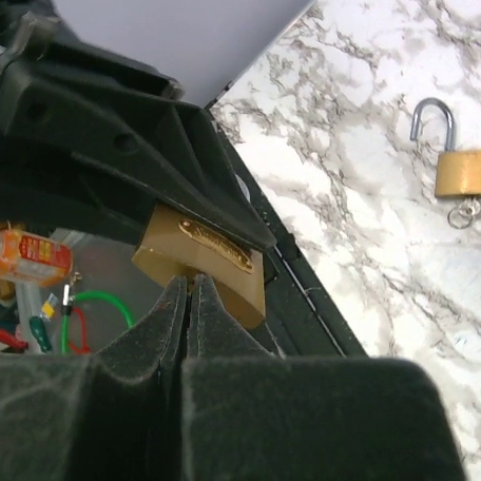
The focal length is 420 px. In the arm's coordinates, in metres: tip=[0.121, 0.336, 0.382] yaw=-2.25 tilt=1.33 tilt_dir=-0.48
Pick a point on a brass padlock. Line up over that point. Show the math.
Brass padlock: at (472, 174)
Where the gripper would land: (427, 357)
Offset right in the image ≈ 0.081 m
Offset up in the image ≈ 0.177 m
Image right, in the arm's axes = (cos(yaw), sin(yaw)) = (cos(-2.25), sin(-2.25)) = (-0.628, -0.778)
Image up, in the arm's axes = (-sin(yaw), cos(yaw)) = (0.778, -0.628)
Move = offset right · image right + offset up · image up = 0.081 · (-0.628, -0.778) + 0.177 · (0.778, -0.628) = (0.087, -0.174) m
Goal = tip + move = (0.121, 0.336) + (0.087, -0.174) = (0.208, 0.162) m
Length of the move = √(0.087² + (-0.174)²) = 0.195 m
Lined up before moving (within 0.02 m)? 0.195 ≥ 0.02, so no
